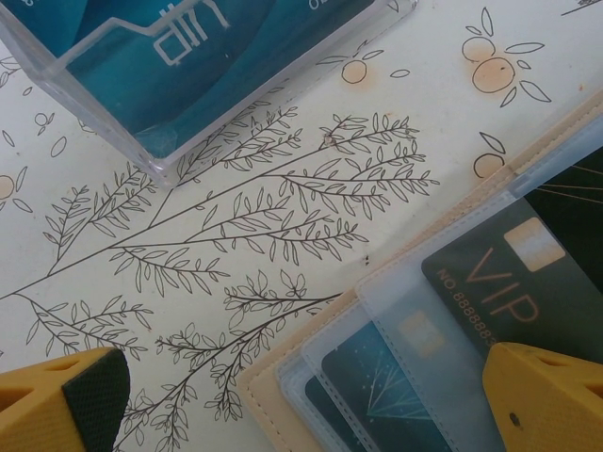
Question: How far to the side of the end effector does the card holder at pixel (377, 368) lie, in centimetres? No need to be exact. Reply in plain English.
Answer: Measured left/right from the fingertips, the card holder at pixel (377, 368) sits 2 cm right.

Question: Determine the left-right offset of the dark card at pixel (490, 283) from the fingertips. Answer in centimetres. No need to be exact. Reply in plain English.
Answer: With respect to the gripper tips, the lateral displacement of the dark card at pixel (490, 283) is 5 cm right.

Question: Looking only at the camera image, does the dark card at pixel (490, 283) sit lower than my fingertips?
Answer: No.

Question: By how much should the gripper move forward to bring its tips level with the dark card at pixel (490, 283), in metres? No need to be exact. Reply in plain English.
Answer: Counting only the direction the gripper points, the dark card at pixel (490, 283) is ahead of the jaw tips by 0.01 m.

